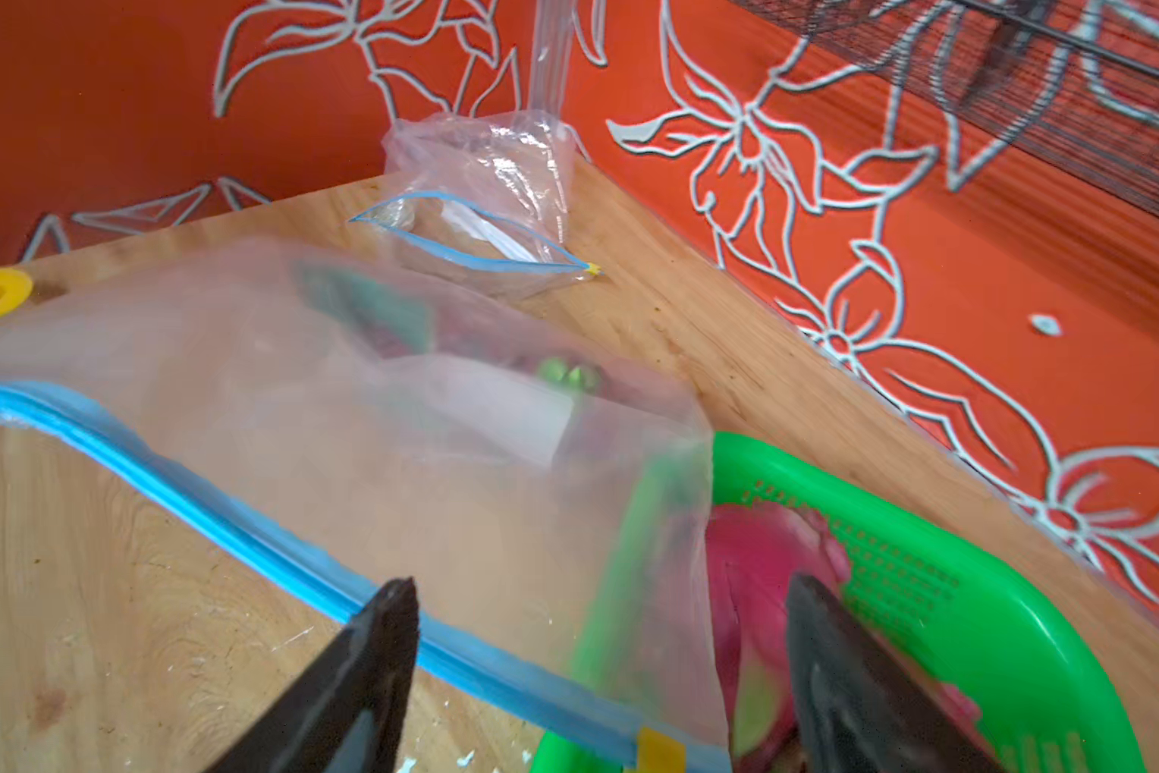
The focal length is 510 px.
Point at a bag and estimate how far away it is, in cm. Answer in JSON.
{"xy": [469, 214], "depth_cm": 53.2}
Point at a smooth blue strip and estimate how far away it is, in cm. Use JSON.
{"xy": [429, 245], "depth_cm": 52.4}
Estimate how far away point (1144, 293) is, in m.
0.377
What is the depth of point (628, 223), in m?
0.636
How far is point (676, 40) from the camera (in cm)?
58.4
